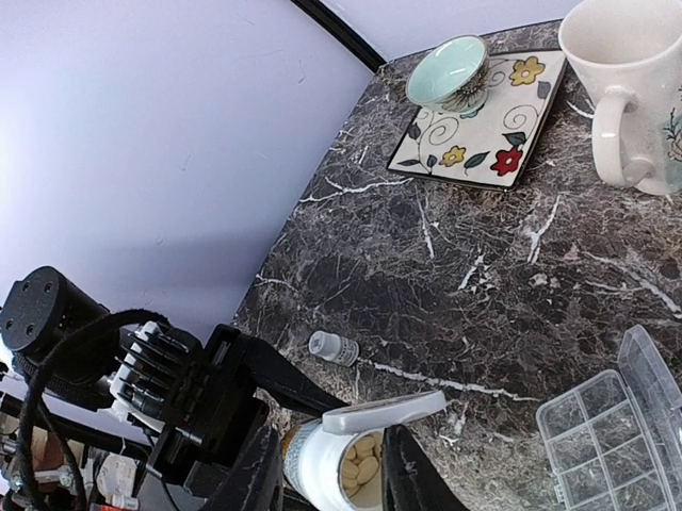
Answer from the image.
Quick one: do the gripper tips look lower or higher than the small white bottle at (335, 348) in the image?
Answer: lower
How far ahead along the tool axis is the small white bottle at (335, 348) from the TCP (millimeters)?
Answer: 227 mm
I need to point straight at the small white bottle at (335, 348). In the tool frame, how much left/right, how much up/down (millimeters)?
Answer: right 3 mm; down 155 mm
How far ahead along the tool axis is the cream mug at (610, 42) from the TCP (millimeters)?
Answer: 161 mm
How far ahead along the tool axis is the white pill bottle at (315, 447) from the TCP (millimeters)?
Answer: 24 mm
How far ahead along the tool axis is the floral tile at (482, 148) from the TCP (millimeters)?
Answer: 325 mm
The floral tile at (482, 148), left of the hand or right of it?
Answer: right
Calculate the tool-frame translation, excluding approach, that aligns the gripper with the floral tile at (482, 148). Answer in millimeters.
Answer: right 166 mm; up 36 mm
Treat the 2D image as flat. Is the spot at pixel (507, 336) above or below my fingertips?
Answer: above
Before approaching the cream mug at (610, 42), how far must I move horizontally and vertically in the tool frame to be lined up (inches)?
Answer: right 8 in; up 6 in
